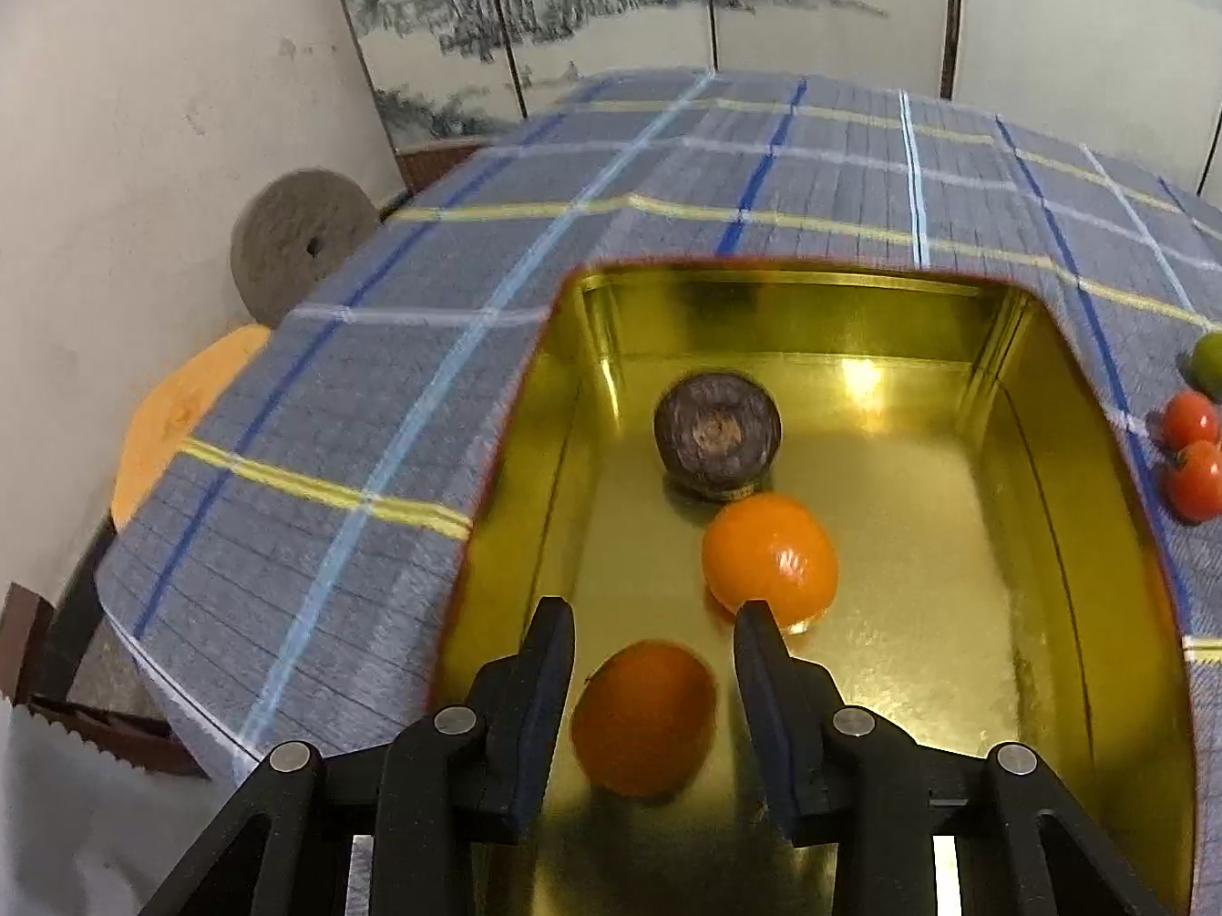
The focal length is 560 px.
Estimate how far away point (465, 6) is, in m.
0.92
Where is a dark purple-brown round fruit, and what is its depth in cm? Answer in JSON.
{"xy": [716, 435], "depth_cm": 16.9}
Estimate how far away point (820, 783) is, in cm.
6.7
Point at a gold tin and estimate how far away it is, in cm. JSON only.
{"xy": [1067, 546], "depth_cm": 14.6}
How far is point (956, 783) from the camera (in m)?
0.06
